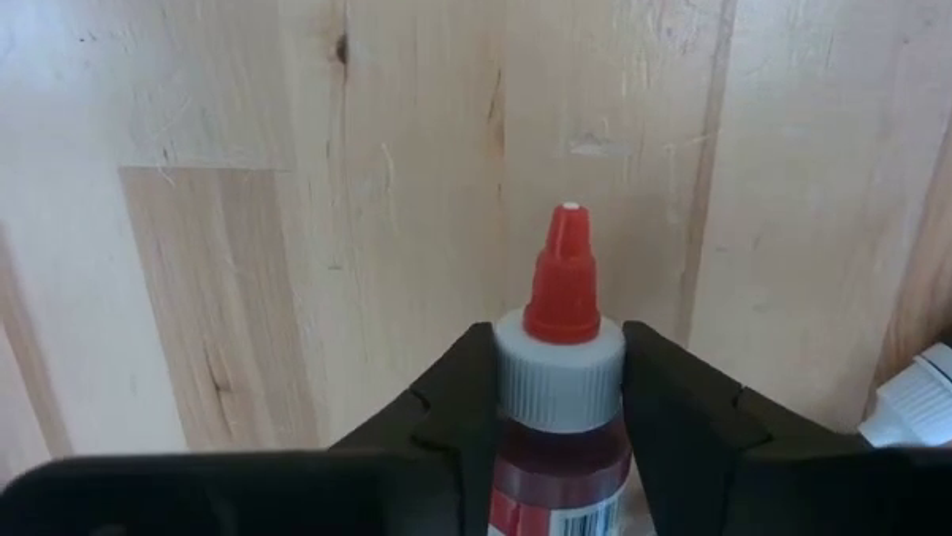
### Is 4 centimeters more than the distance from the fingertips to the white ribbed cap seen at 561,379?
Yep

